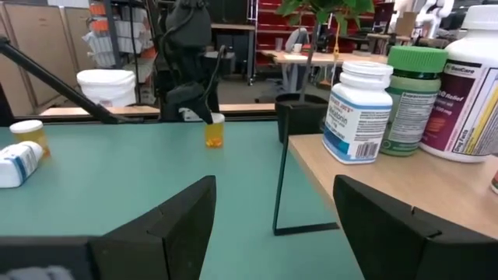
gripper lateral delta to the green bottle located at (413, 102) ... 13.2cm right.
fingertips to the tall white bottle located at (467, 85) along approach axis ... 11.7cm.
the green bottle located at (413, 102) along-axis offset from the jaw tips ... 12.1cm.
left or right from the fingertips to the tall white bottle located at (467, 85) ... Right.
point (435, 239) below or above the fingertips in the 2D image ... Below.
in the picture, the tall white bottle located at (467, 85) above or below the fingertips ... Above.
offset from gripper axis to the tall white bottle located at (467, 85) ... 17.2cm right, then 2.5cm up.
